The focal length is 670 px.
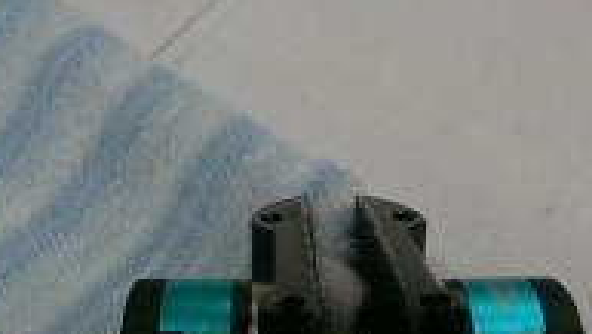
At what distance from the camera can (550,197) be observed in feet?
0.418

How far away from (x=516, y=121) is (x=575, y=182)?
1.7 centimetres

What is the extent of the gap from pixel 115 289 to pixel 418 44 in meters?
0.088

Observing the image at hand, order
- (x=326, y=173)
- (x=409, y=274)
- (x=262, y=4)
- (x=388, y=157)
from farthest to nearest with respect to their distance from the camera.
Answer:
(x=262, y=4) → (x=388, y=157) → (x=326, y=173) → (x=409, y=274)

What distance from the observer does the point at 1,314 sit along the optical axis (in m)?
0.092

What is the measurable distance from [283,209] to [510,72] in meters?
0.074

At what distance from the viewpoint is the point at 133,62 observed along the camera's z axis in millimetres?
114

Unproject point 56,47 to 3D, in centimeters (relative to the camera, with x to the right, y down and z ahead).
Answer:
(-4.2, -2.1, 11.8)

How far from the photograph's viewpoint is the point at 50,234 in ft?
0.325

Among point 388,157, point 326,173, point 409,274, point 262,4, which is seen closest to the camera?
point 409,274

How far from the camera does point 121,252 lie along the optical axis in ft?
0.318

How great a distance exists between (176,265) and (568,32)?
104 millimetres

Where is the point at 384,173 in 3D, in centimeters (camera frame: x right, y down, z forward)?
(1.7, 0.1, 13.0)

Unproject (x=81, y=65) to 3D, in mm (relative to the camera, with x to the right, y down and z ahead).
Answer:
(-37, -17, 114)

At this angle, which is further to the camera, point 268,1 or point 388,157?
point 268,1

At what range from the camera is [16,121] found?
11.3 cm

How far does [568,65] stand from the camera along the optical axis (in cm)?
14.6

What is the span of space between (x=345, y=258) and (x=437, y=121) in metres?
0.050

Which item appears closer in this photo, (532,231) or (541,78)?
(532,231)

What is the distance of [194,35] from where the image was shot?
0.492 ft

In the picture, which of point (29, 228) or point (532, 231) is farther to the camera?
point (532, 231)

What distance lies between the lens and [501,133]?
136 mm

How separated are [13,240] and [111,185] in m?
0.017
